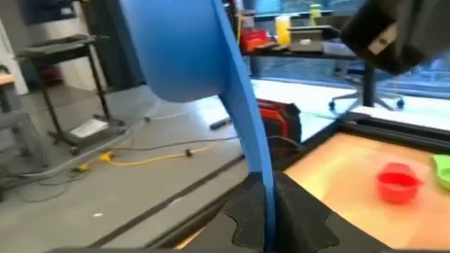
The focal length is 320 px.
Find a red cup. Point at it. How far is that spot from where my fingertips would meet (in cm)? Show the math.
Where the fingertips would meet: pixel (264, 183), depth ~ 11.0 cm
Red cup: pixel (399, 183), depth ~ 48.8 cm
Ahead = object depth - fingertip depth = 48.8 - 11.0 = 37.8 cm
Right of the fingertips ~ 24.7 cm
Down from the fingertips ~ 6.6 cm
Distance = sqrt(ahead**2 + right**2 + down**2) = sqrt(37.8**2 + 24.7**2 + 6.6**2) = 45.6 cm
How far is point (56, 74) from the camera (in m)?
4.46
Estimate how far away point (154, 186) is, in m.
2.22
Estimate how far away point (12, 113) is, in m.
2.65
